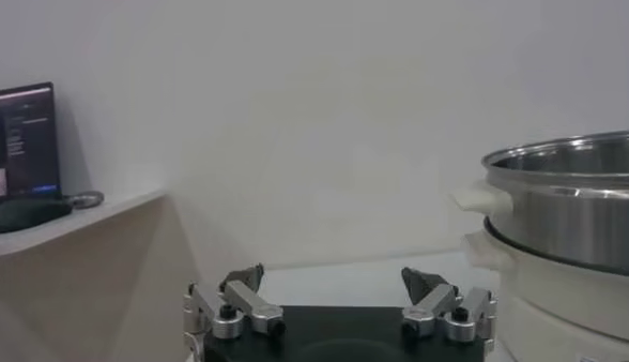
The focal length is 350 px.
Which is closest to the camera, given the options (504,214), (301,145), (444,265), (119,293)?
(504,214)

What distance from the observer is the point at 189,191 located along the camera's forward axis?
2.578 feet

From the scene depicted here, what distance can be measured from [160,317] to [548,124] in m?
0.950

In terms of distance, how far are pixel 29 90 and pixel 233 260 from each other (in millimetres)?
575

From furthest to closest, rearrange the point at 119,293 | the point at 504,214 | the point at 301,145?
the point at 119,293 > the point at 301,145 > the point at 504,214

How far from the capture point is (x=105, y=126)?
787mm

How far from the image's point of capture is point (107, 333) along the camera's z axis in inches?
34.48

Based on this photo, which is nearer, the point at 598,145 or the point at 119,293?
the point at 598,145

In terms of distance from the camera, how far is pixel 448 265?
62.8 centimetres

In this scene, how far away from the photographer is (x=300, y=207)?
29.89 inches

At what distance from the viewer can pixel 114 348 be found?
0.881 m

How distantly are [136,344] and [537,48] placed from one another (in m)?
1.103

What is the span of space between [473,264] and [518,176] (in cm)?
10.3

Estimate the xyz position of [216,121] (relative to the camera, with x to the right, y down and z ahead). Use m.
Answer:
(-0.207, -0.125, 0.752)

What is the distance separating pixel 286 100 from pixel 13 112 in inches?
23.62

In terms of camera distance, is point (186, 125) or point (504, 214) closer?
point (504, 214)

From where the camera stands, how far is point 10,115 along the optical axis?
775mm

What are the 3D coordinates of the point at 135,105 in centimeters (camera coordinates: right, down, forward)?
(-38.8, -16.3, 77.1)

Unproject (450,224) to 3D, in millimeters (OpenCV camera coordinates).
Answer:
(282, 90, 722)

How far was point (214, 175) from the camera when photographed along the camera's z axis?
772 mm

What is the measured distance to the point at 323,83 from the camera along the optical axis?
28.04 inches

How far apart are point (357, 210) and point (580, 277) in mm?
489

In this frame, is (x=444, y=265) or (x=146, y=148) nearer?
(x=444, y=265)
